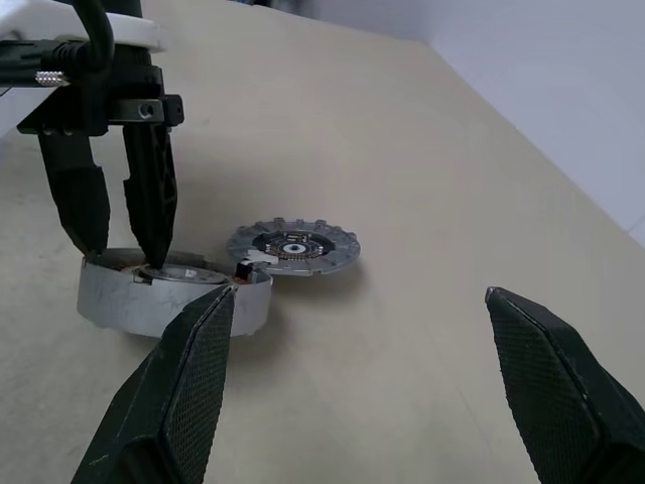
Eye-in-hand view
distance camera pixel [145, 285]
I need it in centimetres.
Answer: 15.7
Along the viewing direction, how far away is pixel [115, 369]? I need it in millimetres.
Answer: 177
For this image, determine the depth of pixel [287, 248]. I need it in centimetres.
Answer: 24.8
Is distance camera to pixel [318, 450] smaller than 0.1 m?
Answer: nope
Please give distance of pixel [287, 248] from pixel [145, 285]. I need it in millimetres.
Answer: 104
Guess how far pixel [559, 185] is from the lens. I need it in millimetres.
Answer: 529
